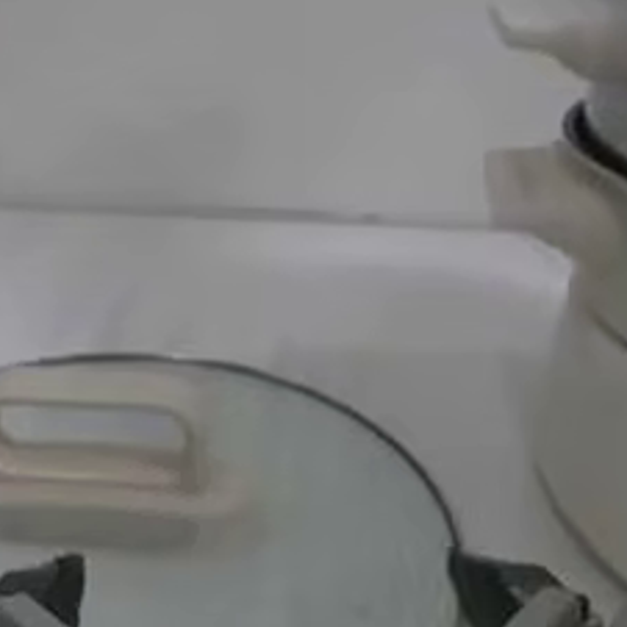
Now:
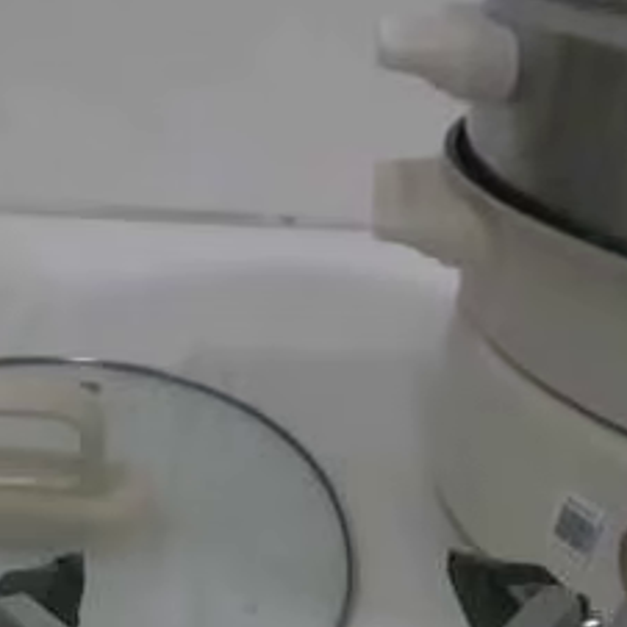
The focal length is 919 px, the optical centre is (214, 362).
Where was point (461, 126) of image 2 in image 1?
[580, 110]
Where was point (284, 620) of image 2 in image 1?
[386, 621]
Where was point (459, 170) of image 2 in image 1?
[583, 154]
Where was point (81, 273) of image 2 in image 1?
[163, 268]
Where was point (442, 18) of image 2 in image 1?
out of view
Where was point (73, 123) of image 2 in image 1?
[152, 118]
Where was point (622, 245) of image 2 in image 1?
out of view
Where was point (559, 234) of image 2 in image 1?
out of view
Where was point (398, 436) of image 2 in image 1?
[499, 435]
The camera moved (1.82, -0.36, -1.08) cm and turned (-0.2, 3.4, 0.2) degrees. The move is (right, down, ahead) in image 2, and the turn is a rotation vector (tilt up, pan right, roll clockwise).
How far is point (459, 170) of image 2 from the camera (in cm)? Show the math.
Same point in image 1: (583, 154)
Lens distortion: small
With the camera's turn undone = (583, 154) rotated by (0.2, -3.4, -0.2) degrees = (521, 154)
Shift in x = 521 − 459 = 62 px
Pixels from centre = 521 − 214 = 307 px
Depth = (focal length × move right − pixels from centre × move ahead) / shift = (919 × 1.82 − 307 × (-1.08)) / 62 = (1672.58 − (-331.56)) / 62 = 2004.14 / 62 = 32.3 cm
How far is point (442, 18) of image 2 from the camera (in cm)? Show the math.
Same point in image 1: out of view, so can't triangulate
Estimated depth ≈ 31.5 cm
